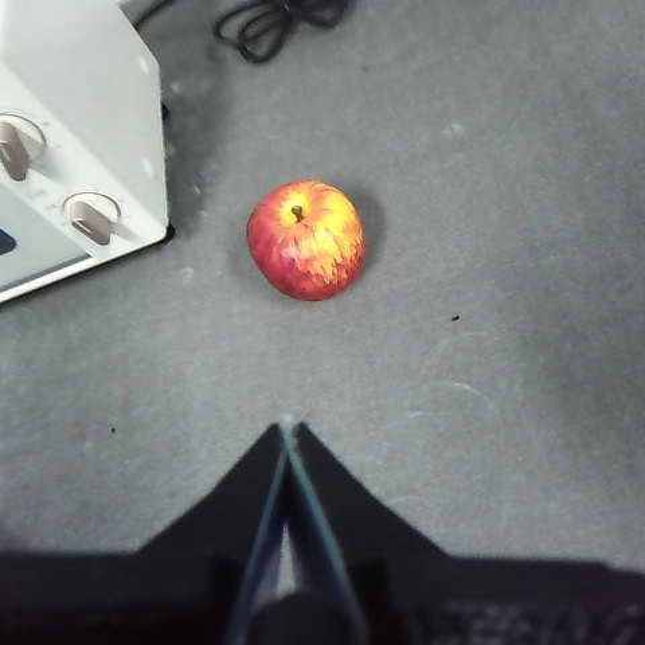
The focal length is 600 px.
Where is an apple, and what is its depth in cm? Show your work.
Position in the image: (304, 229)
Edges: (274, 189), (341, 289)
Apparent size = sqrt((341 - 274)**2 + (289 - 189)**2) = 120 px
Physical size ~ 7.7 cm
Depth = focal length * physical size / apparent size = 600 * 7.7 / 120 = 38.5 cm
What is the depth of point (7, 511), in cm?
43.5
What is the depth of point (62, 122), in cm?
36.0
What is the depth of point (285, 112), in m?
0.515
